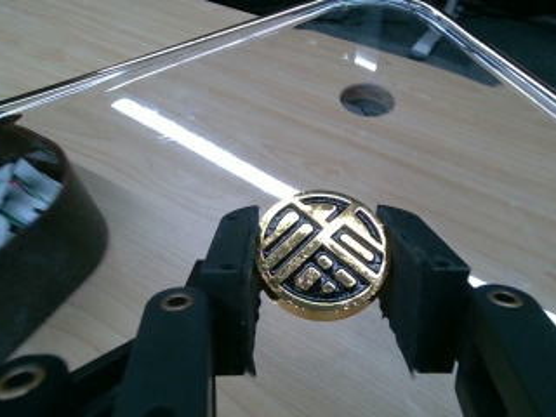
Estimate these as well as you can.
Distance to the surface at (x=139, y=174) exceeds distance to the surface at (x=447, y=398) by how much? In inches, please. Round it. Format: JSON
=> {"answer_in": 4}
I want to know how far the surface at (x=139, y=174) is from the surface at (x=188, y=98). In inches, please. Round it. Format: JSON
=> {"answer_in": 4}
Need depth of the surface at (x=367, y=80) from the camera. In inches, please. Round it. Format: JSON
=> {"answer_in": 14}
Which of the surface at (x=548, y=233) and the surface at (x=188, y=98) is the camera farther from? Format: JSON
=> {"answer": "surface at (x=188, y=98)"}
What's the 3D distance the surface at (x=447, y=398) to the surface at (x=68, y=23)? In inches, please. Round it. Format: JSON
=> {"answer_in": 20}
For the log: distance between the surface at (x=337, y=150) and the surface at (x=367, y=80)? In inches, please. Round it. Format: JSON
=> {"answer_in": 4}
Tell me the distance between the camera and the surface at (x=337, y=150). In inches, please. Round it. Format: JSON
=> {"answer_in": 12}
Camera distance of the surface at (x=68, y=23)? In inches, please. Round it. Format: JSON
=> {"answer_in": 17}
